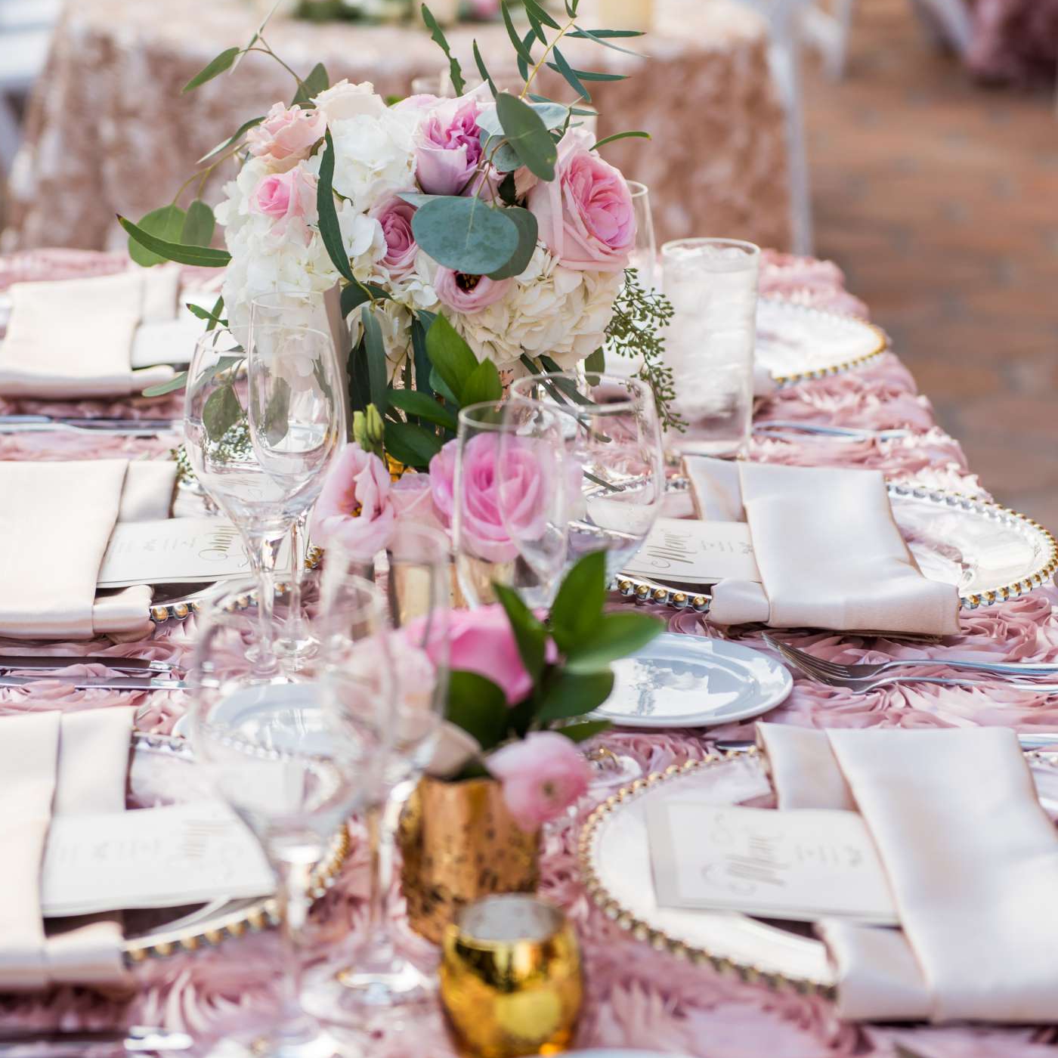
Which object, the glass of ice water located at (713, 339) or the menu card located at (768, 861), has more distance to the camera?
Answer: The glass of ice water
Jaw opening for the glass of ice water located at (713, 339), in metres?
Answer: 0.056m
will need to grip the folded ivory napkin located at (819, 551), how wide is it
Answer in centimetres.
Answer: 10.4cm
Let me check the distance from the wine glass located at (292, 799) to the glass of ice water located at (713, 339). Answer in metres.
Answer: 0.673m
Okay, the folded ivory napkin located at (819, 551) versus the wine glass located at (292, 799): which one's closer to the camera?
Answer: The wine glass
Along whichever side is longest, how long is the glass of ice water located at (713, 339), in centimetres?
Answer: 13.8cm
